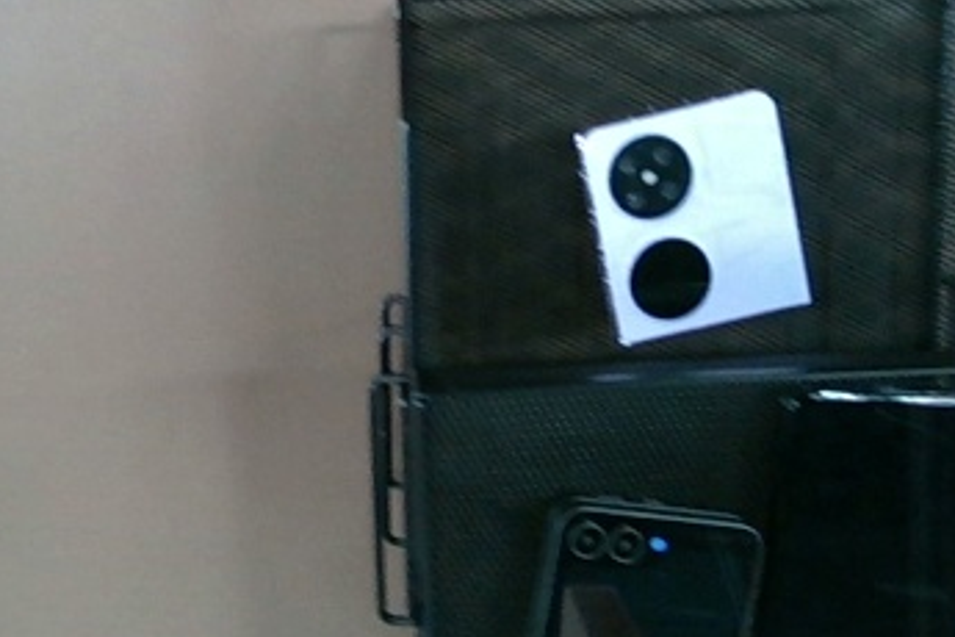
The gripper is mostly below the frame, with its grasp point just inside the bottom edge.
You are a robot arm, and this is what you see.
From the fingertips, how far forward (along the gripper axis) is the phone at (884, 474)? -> ~18.6 cm
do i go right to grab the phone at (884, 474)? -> yes
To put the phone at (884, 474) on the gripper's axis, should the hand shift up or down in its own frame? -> down
